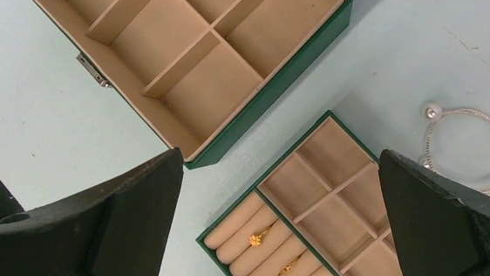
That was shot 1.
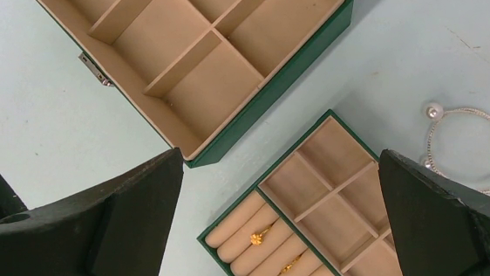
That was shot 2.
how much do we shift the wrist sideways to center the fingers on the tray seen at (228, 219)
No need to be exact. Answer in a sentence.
Taken left-right from the claw, the tray seen at (228, 219) is located 4 cm left.
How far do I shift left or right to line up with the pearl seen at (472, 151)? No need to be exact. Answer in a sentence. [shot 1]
The arm's lateral step to align the jaws with the pearl seen at (472, 151) is 16 cm right.
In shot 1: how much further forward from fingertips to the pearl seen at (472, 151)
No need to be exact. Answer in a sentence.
Depth-wise, along the approach, the pearl seen at (472, 151) lies in front of the fingers by 7 cm.
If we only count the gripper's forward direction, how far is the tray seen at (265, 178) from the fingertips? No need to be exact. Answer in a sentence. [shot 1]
The remaining forward travel before the fingers are even with the tray seen at (265, 178) is 6 cm.
